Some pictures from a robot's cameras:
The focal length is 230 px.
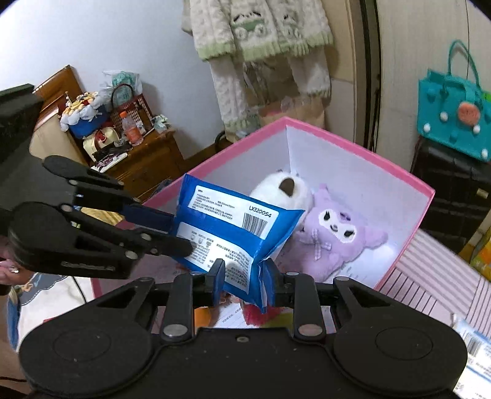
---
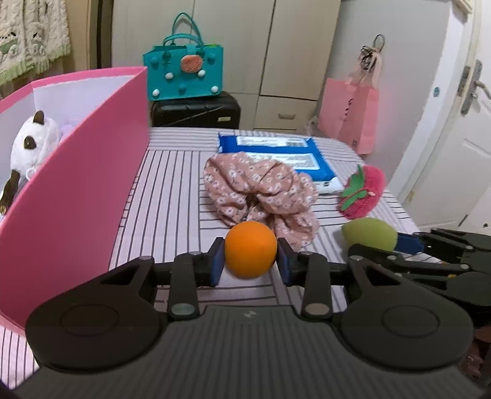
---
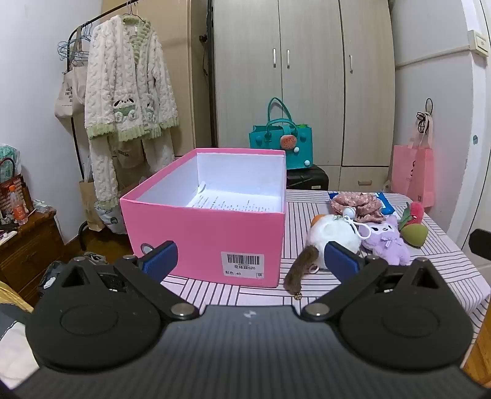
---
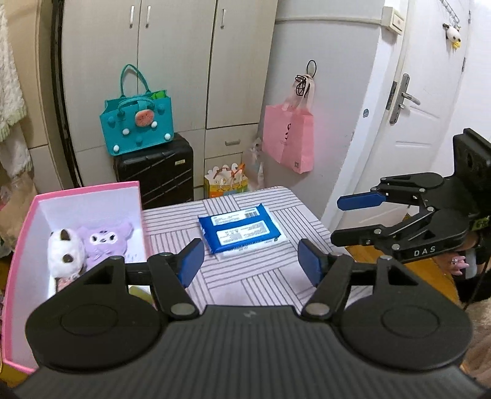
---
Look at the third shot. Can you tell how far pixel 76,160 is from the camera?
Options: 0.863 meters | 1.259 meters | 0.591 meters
1.259 meters
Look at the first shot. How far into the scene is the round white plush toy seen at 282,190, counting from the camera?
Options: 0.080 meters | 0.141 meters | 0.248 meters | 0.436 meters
0.248 meters
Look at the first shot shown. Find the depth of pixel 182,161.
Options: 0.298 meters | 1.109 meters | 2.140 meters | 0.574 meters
1.109 meters
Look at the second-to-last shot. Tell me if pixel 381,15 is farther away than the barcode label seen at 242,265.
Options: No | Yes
Yes
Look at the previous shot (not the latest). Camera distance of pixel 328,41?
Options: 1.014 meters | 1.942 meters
1.014 meters
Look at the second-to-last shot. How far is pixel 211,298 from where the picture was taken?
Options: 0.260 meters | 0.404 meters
0.260 meters
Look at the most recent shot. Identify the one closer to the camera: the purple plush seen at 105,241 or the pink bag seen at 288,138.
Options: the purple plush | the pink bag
the purple plush
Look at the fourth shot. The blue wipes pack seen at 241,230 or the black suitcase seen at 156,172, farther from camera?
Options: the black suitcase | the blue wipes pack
the black suitcase
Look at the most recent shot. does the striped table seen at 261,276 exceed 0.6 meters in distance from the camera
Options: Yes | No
No
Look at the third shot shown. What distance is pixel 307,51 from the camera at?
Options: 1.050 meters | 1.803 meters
1.050 meters
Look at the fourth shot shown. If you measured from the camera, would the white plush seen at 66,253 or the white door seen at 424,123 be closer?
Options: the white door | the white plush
the white plush
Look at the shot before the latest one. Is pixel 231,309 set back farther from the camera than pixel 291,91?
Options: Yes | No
No
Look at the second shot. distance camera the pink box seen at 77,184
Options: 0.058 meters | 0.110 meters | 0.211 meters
0.110 meters
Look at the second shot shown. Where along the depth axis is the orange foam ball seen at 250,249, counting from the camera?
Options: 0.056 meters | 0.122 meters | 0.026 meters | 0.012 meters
0.122 meters
